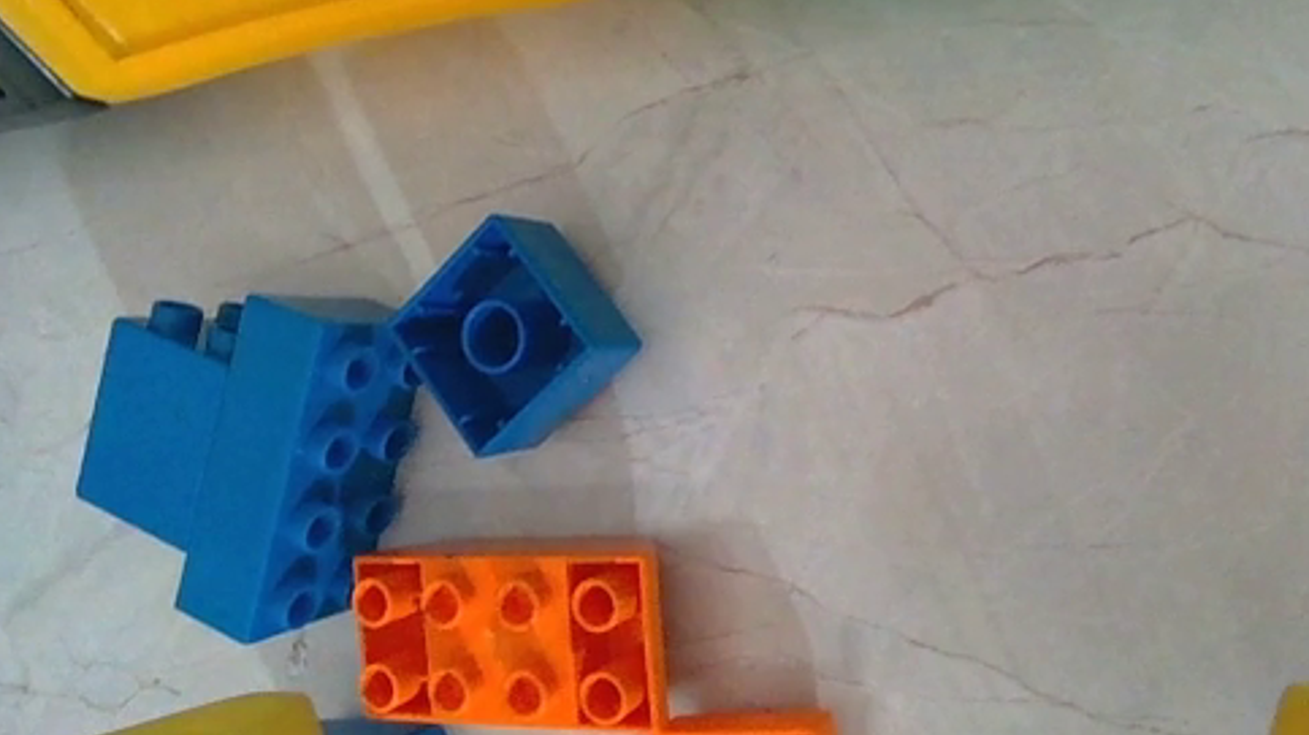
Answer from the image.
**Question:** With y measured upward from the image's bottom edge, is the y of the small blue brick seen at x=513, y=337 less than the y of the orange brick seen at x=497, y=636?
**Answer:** no

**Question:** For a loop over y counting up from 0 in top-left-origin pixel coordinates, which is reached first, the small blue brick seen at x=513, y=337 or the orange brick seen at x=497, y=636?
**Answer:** the small blue brick

